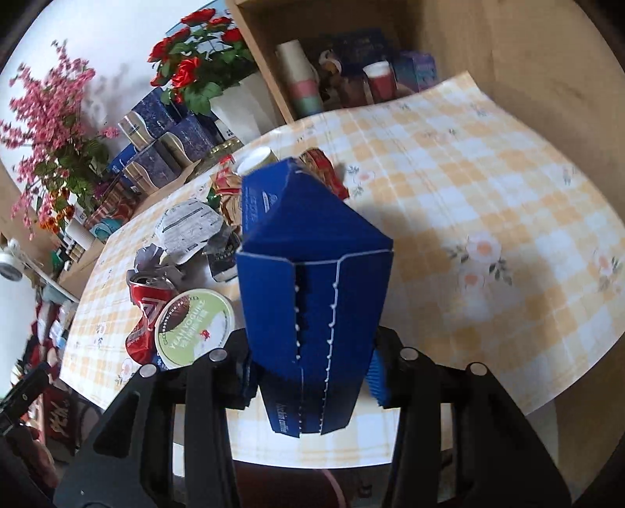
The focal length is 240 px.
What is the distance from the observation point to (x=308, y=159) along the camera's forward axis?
28.4cm

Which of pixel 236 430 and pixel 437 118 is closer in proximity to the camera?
pixel 236 430

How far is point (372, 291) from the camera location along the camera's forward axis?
6.9 centimetres

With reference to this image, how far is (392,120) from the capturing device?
1.304 ft

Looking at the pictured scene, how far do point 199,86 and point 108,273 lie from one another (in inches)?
20.39

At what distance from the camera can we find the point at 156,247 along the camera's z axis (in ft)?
0.861

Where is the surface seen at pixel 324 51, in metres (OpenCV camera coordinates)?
(0.031, -0.558, 0.505)

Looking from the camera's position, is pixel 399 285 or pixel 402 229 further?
pixel 402 229

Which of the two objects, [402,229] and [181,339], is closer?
[181,339]

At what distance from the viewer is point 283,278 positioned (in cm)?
6.4

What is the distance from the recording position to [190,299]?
0.646ft

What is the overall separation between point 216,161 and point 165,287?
553 millimetres

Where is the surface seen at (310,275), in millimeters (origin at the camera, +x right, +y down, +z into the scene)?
(-1, 7, 64)

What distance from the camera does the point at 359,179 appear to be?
31.0 cm

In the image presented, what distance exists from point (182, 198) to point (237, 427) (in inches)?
20.14

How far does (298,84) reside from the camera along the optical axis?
1.494 feet

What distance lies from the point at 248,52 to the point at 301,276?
0.553 meters
